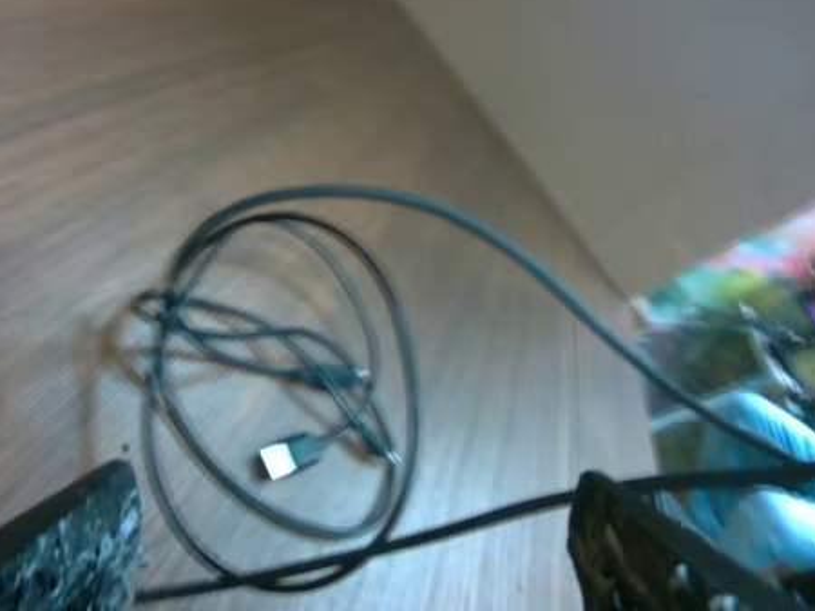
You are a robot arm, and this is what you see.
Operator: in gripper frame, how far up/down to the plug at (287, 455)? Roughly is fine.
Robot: Down: 0.11 m.
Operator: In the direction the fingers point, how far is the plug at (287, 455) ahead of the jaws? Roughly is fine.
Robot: ~0.13 m.
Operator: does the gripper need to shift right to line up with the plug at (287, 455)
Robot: No.
